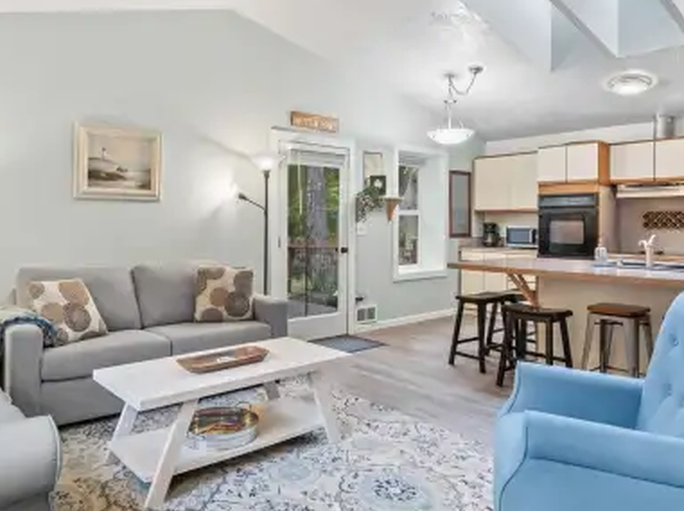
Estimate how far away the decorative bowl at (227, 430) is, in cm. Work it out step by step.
Opposite edges: (188, 429), (258, 426)
Physical size ≈ 33.0 cm
Size in the image = √((258 - 188)² + (429 - 426)²) = 70 px
Focal length ≈ 560 px
Distance from the camera = focal length · physical size / size in the image = 560 · 33.0 / 70 = 264.0 cm
